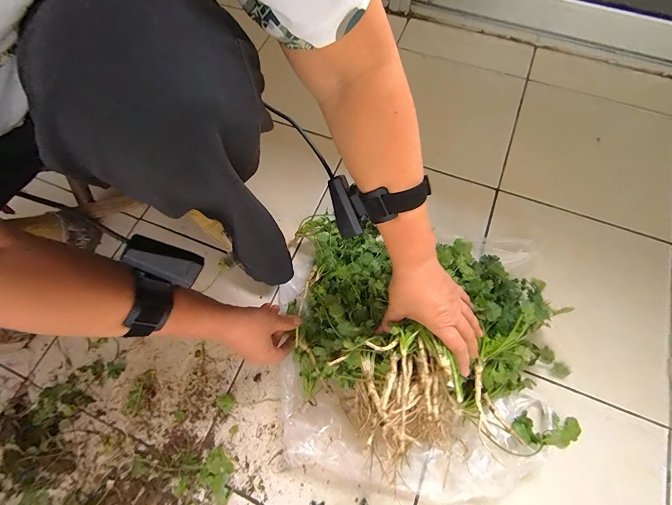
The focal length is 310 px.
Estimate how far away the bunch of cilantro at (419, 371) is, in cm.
42.3
